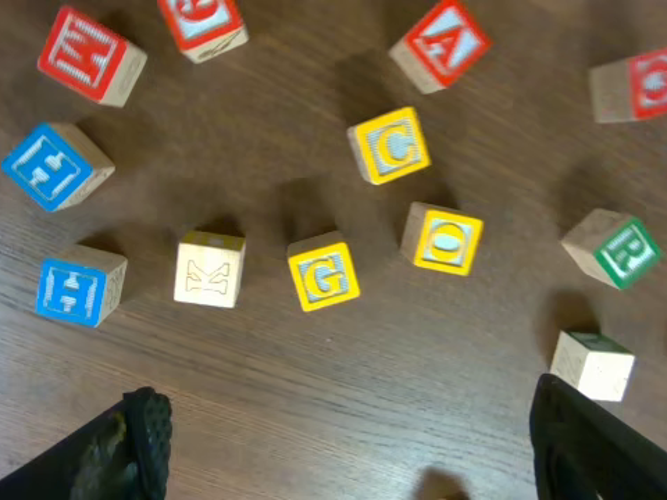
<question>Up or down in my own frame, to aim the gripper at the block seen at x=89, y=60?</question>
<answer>up</answer>
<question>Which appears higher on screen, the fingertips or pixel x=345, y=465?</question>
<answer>the fingertips</answer>
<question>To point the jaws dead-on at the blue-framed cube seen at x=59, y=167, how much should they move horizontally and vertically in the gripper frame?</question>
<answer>127 millimeters to the left, 16 millimeters up</answer>
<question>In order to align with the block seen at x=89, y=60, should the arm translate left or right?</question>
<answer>left</answer>
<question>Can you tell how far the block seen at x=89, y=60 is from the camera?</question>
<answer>197 millimeters</answer>
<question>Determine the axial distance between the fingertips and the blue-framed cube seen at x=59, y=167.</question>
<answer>130 millimeters</answer>
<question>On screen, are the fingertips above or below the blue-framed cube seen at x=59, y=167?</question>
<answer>below</answer>
